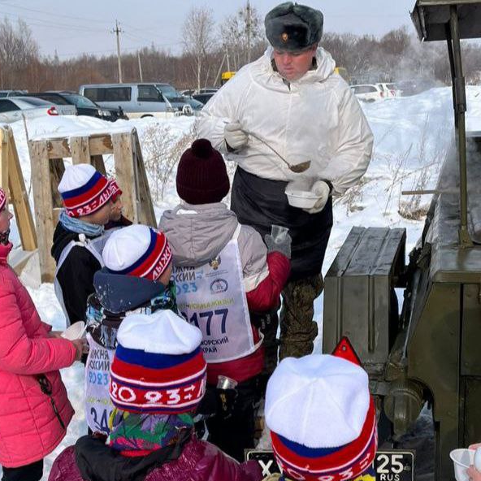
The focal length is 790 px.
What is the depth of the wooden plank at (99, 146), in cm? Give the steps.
Opposite edges: (84, 150), (113, 150)
True span: about 26.3 cm
Span in the image = 113 - 84 = 29 px
Depth = focal length * true span / span in the image = 790 * 26.3 / 29 = 716.4 cm
